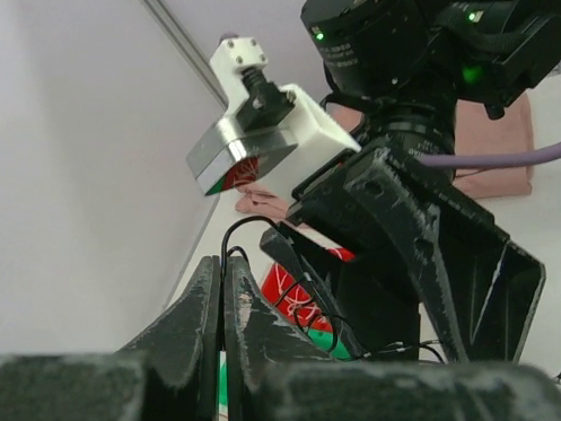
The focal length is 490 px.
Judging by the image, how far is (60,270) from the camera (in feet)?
2.499

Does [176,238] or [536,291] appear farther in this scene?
[176,238]

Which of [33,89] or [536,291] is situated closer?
[536,291]

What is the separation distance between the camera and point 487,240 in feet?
0.750

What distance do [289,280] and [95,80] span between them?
50.6 centimetres

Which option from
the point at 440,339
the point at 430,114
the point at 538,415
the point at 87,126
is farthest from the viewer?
the point at 87,126

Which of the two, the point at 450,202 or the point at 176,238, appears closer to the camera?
the point at 450,202

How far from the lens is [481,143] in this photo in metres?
0.742

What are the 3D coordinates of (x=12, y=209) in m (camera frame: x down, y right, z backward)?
(-0.002, -0.411, -0.709)

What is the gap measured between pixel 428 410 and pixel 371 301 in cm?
23.8

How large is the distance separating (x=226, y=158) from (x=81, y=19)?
2.531 feet

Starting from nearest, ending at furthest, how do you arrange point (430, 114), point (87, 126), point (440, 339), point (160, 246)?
1. point (440, 339)
2. point (430, 114)
3. point (87, 126)
4. point (160, 246)

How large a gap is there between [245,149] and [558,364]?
1.509 ft

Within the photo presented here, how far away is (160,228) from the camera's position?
944mm

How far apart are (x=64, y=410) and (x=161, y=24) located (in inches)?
41.99

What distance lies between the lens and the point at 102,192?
84.1cm

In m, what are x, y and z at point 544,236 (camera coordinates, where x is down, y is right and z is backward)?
(0.031, 0.313, -0.616)

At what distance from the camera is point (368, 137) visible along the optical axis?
0.922 ft

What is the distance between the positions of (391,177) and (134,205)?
75.9cm

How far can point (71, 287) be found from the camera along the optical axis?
0.776 meters

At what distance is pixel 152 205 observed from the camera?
3.056 feet

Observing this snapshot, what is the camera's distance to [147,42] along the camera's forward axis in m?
0.958

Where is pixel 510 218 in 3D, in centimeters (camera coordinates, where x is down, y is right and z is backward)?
(1.0, 29.3, -65.6)
